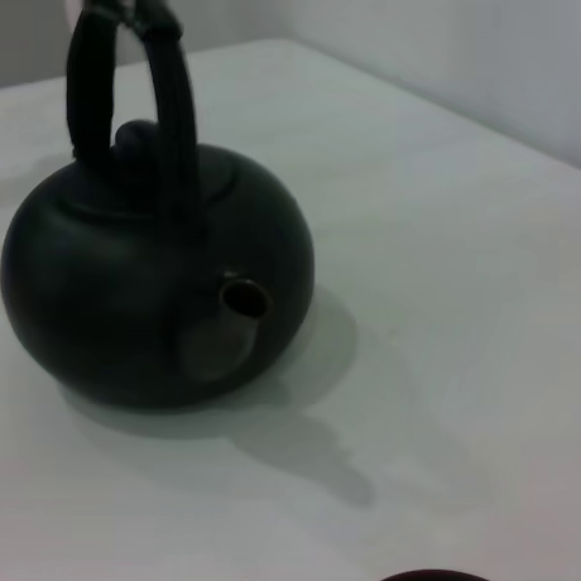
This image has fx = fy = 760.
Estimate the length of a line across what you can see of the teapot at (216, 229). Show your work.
Real size: about 11.3 cm
Edges: (52, 175), (314, 261)
Size in the image = sqrt((314 - 52)^2 + (261 - 175)^2) = 276 px
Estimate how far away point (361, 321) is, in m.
0.360
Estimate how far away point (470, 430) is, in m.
0.296
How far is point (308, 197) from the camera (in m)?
0.472
